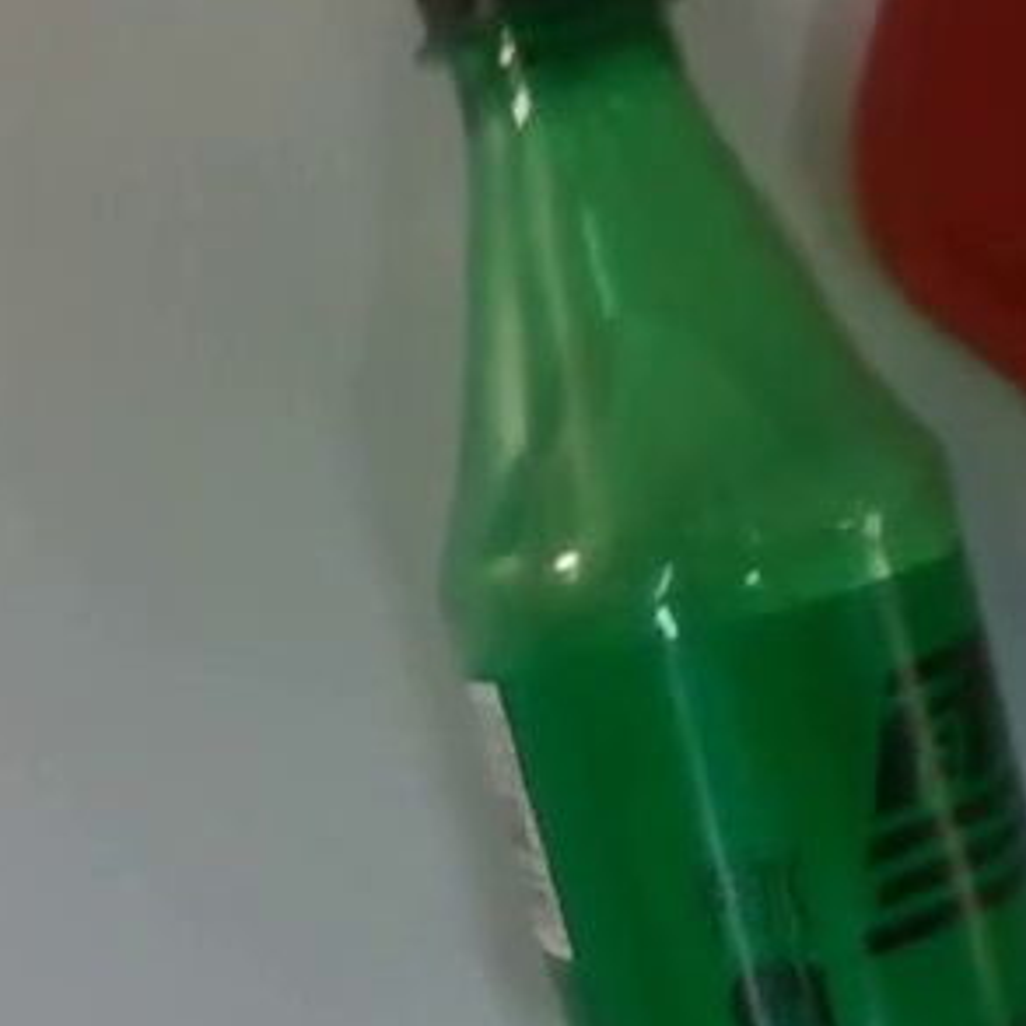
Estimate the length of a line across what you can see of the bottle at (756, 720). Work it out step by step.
Physical size: about 5.7 cm
Edges: (500, 783), (990, 663)
Size in the image = sqrt((990 - 500)^2 + (783 - 663)^2) = 504 px
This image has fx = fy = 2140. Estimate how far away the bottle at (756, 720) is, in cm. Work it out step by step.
Depth = focal length * physical size / size in the image = 2140 * 5.7 / 504 = 24.2 cm
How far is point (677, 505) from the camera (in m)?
0.236
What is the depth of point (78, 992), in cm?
27.8
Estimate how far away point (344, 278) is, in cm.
27.3
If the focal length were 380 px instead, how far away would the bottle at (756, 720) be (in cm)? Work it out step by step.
Depth = focal length * physical size / size in the image = 380 * 5.7 / 504 = 4.3 cm
